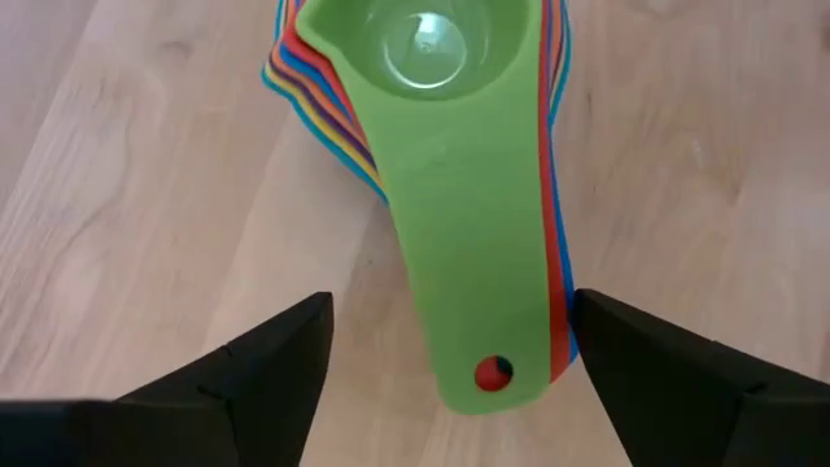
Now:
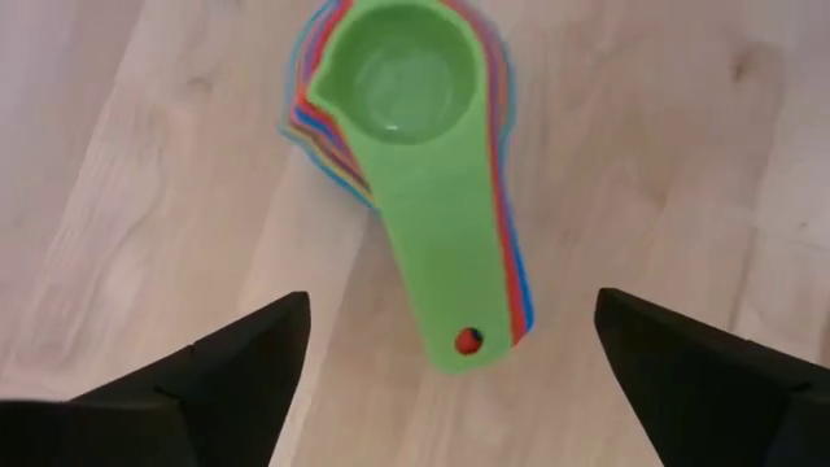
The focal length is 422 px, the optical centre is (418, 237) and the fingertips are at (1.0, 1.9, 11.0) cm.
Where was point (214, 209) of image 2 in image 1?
[188, 197]
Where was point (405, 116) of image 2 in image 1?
[427, 66]
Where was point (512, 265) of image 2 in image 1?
[558, 269]
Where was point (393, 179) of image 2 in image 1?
[406, 145]
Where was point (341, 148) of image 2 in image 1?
[339, 104]
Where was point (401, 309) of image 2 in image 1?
[409, 324]
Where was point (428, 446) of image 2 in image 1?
out of view
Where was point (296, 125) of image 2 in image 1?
[283, 72]
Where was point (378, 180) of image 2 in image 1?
[386, 145]
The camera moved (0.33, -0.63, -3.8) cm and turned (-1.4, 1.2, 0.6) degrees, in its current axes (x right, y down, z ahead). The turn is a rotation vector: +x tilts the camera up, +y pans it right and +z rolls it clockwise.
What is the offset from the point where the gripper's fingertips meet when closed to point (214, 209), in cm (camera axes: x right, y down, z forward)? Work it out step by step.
In image 1: (188, 197)
Lens distortion: small
Corrected for the turn = (188, 197) rotated by (1.4, -1.2, -0.6) degrees = (175, 189)
Parallax in x = 175 − 214 = -39 px
Pixels from centre = 175 − 418 = -243 px
Depth = (focal length × move right − pixels from centre × move ahead) ÷ parallax = (422 × 0.33 − (-243) × (-3.8)) ÷ (-39) = (139.26 − 923.4) ÷ (-39) = -784.14 ÷ (-39) = 20.1 cm
Right of the camera = (x − centre x) × depth ÷ focal length = (214 − 418) × 20.1 ÷ 422 = -9.7 cm
Down from the camera = (y − centre y) × depth ÷ focal length = (209 − 237) × 20.1 ÷ 422 = -1.3 cm
From the fingertips = (right, down, depth) − fingertips = (-9.7, -1.3, 20.1) − (1.0, 1.9, 11.0) = (-10.7, -3.2, 9.1) cm
Would the fingertips close on that exact spot? no
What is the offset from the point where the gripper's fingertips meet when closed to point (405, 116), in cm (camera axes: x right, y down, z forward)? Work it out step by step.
In image 1: (427, 66)
Lens distortion: small
Corrected for the turn = (427, 66) rotated by (1.4, -1.2, -0.6) degrees = (416, 54)
Parallax in y = 54 − 116 = -62 px
Pixels from centre = 54 − 237 = -183 px
Depth = (focal length × move down − pixels from centre × move ahead) ÷ parallax = (422 × (-0.63) − (-183) × (-3.8)) ÷ (-62) = (-265.86 − 695.4) ÷ (-62) = -961.26 ÷ (-62) = 15.5 cm
Right of the camera = (x − centre x) × depth ÷ focal length = (405 − 418) × 15.5 ÷ 422 = -0.5 cm
Down from the camera = (y − centre y) × depth ÷ focal length = (116 − 237) × 15.5 ÷ 422 = -4.4 cm
From the fingertips = (right, down, depth) − fingertips = (-0.5, -4.4, 15.5) − (1.0, 1.9, 11.0) = (-1.5, -6.3, 4.5) cm
Would the fingertips close on that exact spot? no
